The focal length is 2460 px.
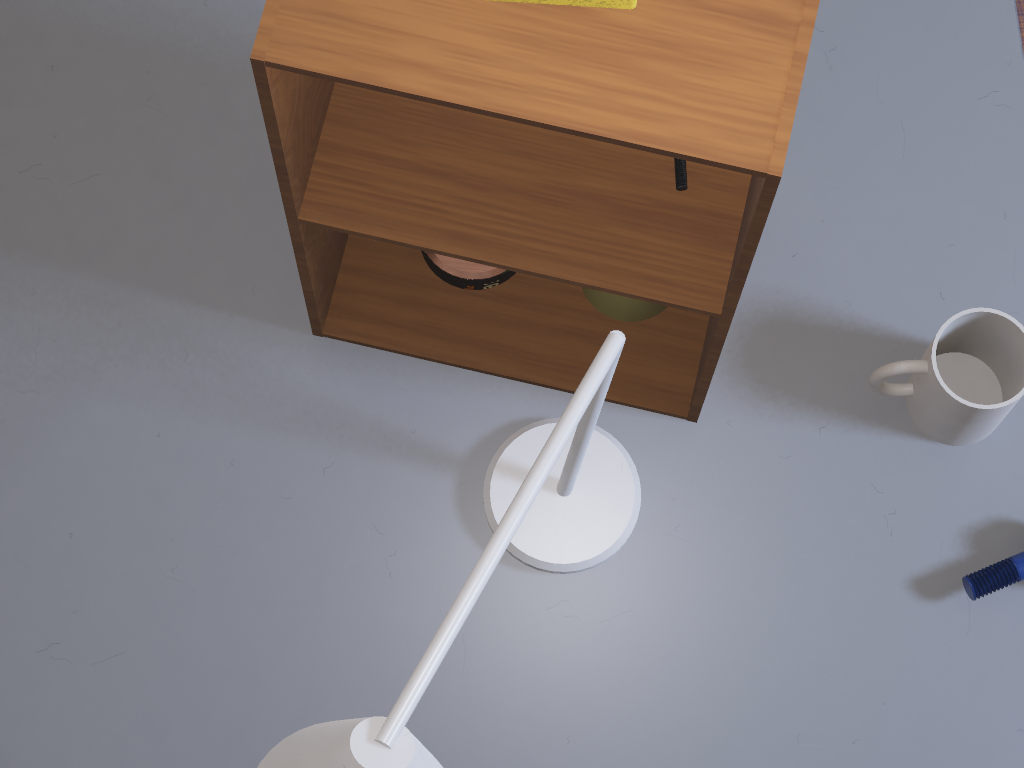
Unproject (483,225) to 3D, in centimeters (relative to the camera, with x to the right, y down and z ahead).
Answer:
(-1.9, -10.4, 160.7)

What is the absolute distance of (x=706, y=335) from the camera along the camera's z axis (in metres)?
1.84

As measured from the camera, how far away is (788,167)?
1.91 meters

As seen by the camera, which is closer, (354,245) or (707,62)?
(707,62)

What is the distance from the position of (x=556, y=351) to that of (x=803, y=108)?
0.28 m

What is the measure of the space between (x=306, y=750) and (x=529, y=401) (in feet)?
1.39

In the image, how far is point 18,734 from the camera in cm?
178.6

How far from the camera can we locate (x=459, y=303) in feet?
6.13

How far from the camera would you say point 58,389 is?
6.086 feet

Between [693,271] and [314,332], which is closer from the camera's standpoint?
[693,271]

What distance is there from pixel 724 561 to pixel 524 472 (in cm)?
16.3

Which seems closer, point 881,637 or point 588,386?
point 588,386

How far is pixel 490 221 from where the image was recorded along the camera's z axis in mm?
1608

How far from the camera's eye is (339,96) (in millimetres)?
1630

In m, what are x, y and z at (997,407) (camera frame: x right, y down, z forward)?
(0.345, 0.017, 1.748)

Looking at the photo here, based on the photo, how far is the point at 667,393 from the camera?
1.85 meters

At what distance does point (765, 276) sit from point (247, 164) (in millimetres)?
409

